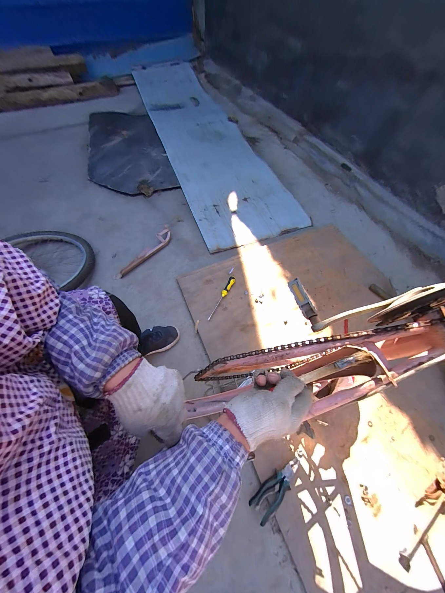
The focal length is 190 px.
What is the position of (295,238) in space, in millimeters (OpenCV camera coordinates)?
(404, -325, 1076)

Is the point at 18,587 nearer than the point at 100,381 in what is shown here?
Yes

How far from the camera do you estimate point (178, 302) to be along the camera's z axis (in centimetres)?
89.8

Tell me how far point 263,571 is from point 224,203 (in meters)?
1.47

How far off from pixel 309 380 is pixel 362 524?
642 mm

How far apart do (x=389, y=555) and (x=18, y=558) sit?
0.91 m

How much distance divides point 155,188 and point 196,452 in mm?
1363

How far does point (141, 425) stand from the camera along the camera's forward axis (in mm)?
262

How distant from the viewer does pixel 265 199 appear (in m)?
1.24

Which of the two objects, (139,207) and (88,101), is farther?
(88,101)

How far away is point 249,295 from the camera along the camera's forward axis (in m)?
0.91

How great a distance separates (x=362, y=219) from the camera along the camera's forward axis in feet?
4.04

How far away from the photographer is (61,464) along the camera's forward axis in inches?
7.45

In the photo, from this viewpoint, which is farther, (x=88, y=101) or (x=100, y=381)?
(x=88, y=101)

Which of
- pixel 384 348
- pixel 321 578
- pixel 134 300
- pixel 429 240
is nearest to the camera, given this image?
pixel 384 348

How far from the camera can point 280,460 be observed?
2.083 ft

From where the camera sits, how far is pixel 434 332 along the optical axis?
28.1 cm

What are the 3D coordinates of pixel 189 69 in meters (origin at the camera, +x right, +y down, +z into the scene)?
(-0.276, -1.886, 1.607)

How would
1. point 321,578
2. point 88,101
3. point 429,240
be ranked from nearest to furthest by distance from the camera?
point 321,578, point 429,240, point 88,101

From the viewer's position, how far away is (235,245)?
106.2 centimetres

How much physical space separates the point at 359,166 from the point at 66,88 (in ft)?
7.65

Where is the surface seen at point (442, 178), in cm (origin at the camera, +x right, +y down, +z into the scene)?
(118.1, -63.7, 104.0)

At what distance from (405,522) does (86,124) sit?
2.60 meters
